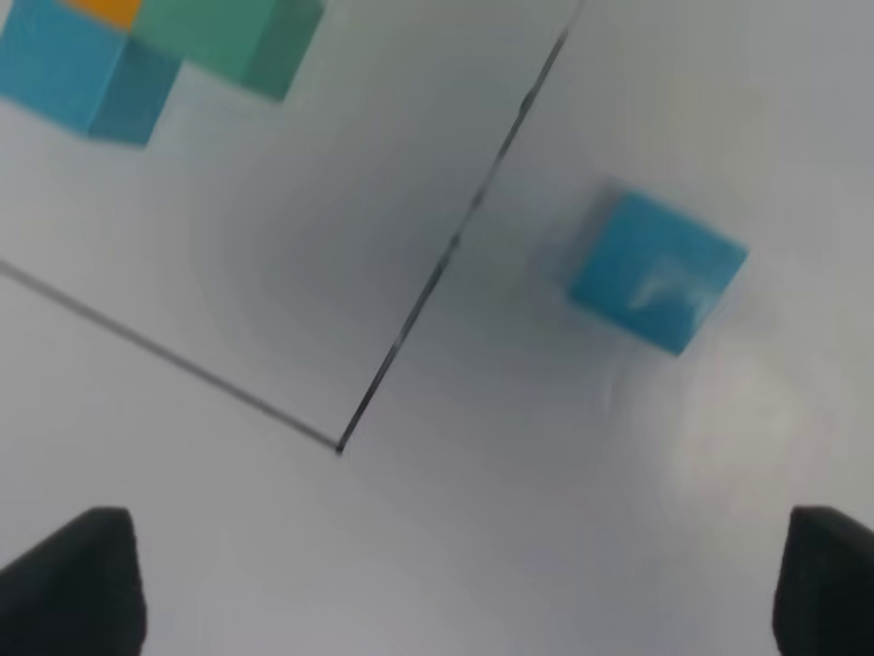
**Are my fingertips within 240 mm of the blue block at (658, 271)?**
Yes.

